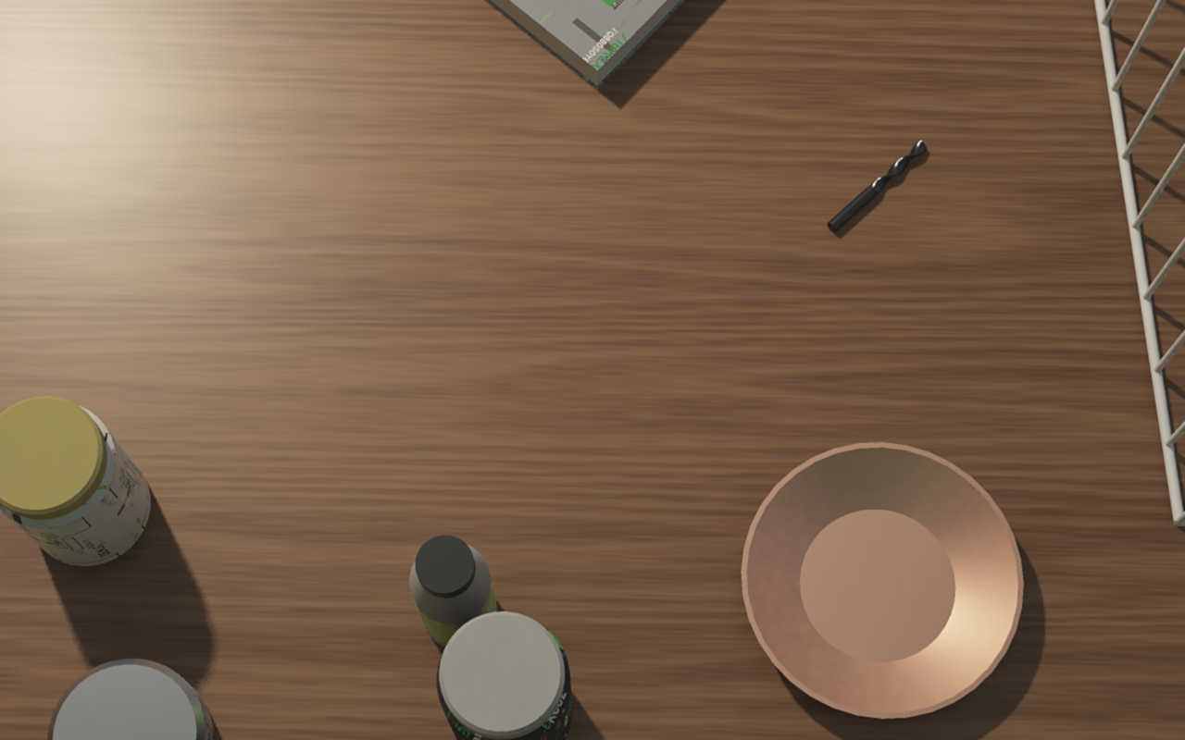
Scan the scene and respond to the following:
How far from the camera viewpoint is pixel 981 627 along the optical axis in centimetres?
114.7

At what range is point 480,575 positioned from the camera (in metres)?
1.070

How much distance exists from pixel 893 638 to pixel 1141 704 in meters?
0.141

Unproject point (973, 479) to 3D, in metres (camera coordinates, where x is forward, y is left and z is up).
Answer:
(1.163, -0.214, -0.062)

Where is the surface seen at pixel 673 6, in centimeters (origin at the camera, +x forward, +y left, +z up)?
(128.0, -5.0, 22.5)

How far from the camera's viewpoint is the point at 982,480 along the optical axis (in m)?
1.187

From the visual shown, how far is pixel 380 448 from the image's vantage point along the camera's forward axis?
1194mm

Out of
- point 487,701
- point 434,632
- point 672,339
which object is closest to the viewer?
point 487,701

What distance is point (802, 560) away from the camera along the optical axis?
1169 millimetres

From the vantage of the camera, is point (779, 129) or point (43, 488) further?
point (779, 129)

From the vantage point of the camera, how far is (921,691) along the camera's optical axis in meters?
1.133

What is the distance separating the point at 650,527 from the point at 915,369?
0.597ft

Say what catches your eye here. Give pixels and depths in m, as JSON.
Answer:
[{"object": "jar", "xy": [505, 681], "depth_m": 1.025}]

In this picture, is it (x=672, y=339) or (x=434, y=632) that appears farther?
(x=672, y=339)

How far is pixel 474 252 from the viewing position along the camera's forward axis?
4.042 feet

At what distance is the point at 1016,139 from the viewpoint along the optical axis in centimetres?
125.4

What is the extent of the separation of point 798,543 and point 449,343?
0.770 feet

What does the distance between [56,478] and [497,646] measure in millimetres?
247
